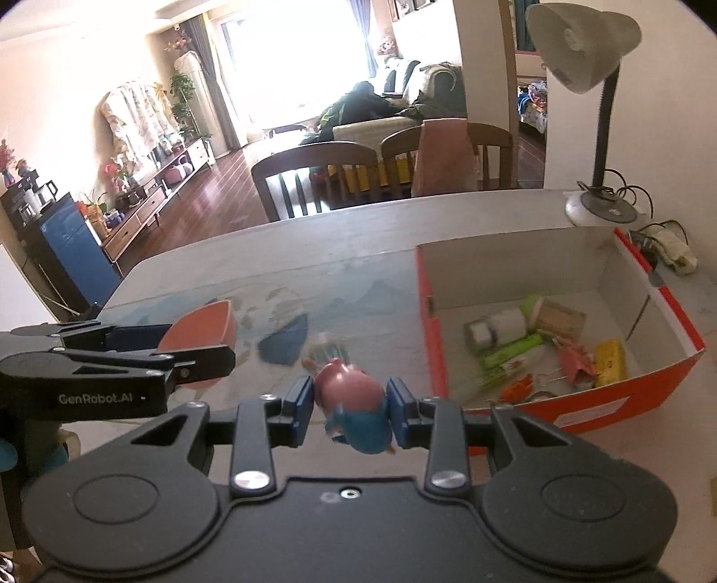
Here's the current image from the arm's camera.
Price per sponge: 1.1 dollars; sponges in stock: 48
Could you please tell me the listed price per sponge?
The listed price is 1.1 dollars per sponge.
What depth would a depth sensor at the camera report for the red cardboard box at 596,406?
Its depth is about 21.7 cm.
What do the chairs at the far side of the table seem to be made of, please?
The chairs seem to be made of wood.
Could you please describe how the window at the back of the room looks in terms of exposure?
The window is very bright and looks overexposed.
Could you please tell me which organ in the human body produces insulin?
The pancreas
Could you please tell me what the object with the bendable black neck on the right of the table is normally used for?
Lighting up a work area
